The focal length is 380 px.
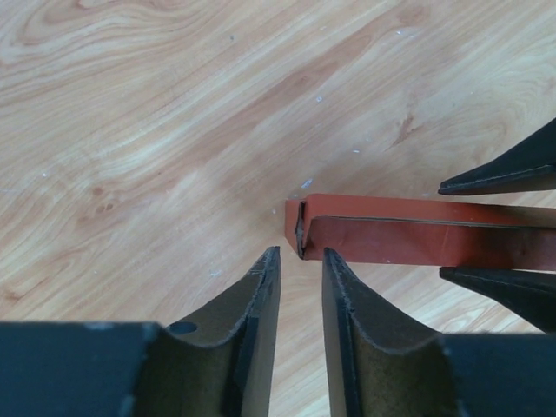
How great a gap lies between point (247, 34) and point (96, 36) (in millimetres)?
88

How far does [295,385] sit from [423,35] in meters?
0.241

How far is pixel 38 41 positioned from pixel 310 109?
0.163m

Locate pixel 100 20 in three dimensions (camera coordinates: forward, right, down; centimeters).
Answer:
(22.8, -10.4, -11.1)

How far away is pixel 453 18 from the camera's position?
239 millimetres

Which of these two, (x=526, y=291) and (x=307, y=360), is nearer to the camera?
(x=526, y=291)

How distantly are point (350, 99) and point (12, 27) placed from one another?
0.202 metres

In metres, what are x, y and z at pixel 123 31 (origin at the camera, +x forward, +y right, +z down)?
(0.229, -0.091, -0.105)

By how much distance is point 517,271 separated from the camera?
0.152 metres

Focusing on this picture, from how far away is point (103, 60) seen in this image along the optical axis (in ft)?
0.749

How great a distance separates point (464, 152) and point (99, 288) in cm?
24.6

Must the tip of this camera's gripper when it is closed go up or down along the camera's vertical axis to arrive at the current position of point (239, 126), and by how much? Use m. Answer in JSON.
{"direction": "up", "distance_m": 0.069}

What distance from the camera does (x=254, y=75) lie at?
23.3cm

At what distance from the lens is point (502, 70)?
0.794 ft

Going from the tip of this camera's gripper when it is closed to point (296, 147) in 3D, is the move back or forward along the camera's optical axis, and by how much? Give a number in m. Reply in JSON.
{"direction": "forward", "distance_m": 0.086}

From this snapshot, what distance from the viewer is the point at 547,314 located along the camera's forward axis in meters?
0.118

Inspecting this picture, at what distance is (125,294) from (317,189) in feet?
0.435

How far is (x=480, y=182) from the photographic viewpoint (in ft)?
0.490

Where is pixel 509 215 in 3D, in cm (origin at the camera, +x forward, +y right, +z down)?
(16.2, 10.5, 0.3)

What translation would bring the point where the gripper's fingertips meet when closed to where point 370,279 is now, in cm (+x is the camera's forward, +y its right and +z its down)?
(9.1, 5.1, 2.7)

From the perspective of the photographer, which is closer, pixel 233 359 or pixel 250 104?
pixel 233 359

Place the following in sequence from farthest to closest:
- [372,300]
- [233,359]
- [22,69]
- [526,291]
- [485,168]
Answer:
[22,69], [485,168], [526,291], [372,300], [233,359]

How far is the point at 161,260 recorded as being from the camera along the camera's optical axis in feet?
0.761

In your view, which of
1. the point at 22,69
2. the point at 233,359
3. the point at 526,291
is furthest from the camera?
the point at 22,69

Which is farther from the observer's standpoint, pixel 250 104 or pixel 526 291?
pixel 250 104

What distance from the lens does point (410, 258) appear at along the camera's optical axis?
160mm

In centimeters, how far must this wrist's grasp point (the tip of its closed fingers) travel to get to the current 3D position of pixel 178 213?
10.9
